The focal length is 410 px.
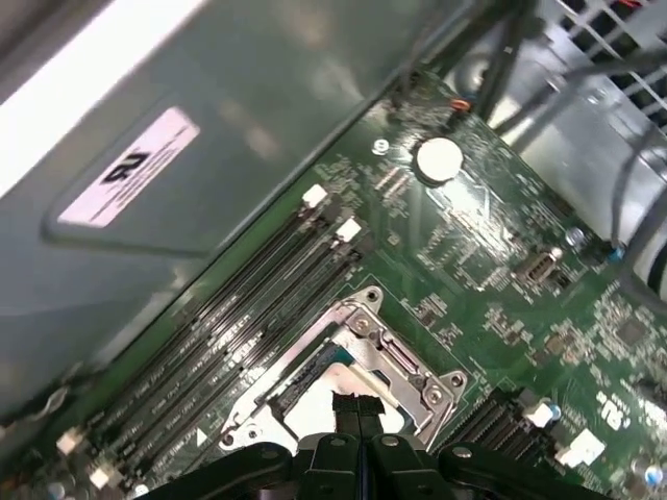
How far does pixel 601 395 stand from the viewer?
194mm

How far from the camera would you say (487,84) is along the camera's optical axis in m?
0.206

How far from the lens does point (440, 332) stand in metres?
0.194

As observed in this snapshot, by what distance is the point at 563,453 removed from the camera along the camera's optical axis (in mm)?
174

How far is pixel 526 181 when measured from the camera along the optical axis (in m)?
0.196

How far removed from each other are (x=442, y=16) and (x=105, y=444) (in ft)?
0.777

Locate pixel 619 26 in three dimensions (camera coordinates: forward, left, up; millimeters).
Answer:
(180, -126, 101)

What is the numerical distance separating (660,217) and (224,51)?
15.7 cm

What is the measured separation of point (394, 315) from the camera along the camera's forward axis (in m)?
0.194

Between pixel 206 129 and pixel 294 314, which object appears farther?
pixel 294 314

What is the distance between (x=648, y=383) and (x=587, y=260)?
0.064 m

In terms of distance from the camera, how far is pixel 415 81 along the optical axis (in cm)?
19.3

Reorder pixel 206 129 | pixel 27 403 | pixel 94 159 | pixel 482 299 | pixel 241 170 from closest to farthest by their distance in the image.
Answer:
pixel 94 159
pixel 206 129
pixel 241 170
pixel 27 403
pixel 482 299

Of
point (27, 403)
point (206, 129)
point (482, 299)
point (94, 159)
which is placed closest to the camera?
point (94, 159)

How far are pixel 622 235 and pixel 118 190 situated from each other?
0.231m

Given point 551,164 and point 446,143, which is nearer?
point 446,143

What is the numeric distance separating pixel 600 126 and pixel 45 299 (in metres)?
0.248

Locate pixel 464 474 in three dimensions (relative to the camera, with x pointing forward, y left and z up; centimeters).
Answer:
(10.0, -3.2, -5.3)

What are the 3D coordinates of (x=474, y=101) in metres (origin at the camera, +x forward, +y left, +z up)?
(0.208, -0.073, 0.078)

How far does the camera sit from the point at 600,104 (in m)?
0.209

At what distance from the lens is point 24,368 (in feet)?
0.409

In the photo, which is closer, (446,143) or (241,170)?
(241,170)

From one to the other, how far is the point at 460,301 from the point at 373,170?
7.4 cm
